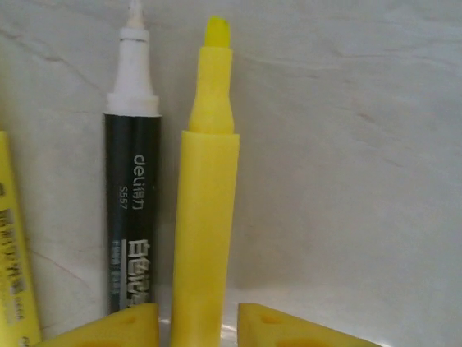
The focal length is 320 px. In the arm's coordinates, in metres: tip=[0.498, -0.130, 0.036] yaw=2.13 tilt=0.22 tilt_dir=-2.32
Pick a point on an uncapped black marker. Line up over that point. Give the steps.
Uncapped black marker: pixel (131, 214)
Going straight down, the gripper lands at: (198, 320)
Error right in the picture ~ -0.018 m
Error up in the picture ~ 0.032 m
Picture right, in the arm's axes = (cos(yaw), sin(yaw)) = (cos(2.13), sin(2.13)) = (-0.531, 0.848)
Picture up, in the arm's axes = (-sin(yaw), cos(yaw)) = (-0.848, -0.531)
Move = error right * picture right + error up * picture up = -0.018 * (-0.531, 0.848) + 0.032 * (-0.848, -0.531) = (-0.018, -0.032) m
Target = tip + move = (0.498, -0.130) + (-0.018, -0.032) = (0.480, -0.162) m
Length of the move = sqrt((-0.018)**2 + (-0.032)**2) = 0.037 m
Lined up before the move (within 0.02 m)? 0.037 >= 0.02, so no
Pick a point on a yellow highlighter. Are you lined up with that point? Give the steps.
Yellow highlighter: pixel (203, 247)
Going straight down, the gripper lands at: (198, 320)
Error right in the picture ~ 0.002 m
Error up in the picture ~ 0.026 m
Picture right, in the arm's axes = (cos(yaw), sin(yaw)) = (cos(2.13), sin(2.13)) = (-0.531, 0.848)
Picture up, in the arm's axes = (-sin(yaw), cos(yaw)) = (-0.848, -0.531)
Move = error right * picture right + error up * picture up = 0.002 * (-0.531, 0.848) + 0.026 * (-0.848, -0.531) = (-0.023, -0.012) m
Target = tip + move = (0.498, -0.130) + (-0.023, -0.012) = (0.475, -0.142) m
Length of the move = sqrt((-0.023)**2 + (-0.012)**2) = 0.026 m
Lined up (within 0.02 m)? 0.026 >= 0.02, so no
